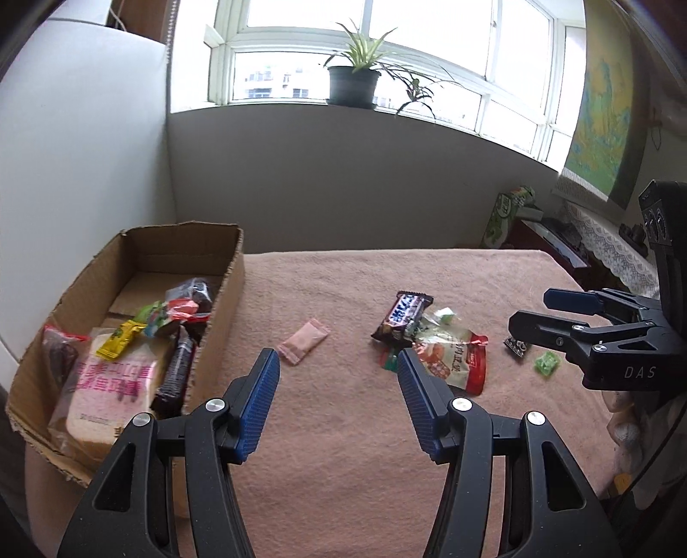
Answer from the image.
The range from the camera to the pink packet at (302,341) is 0.221 m.
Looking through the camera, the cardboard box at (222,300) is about 0.177 m away.
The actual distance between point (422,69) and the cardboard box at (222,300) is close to 1.627 m.
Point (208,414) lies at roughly 0.069 m from the camera.
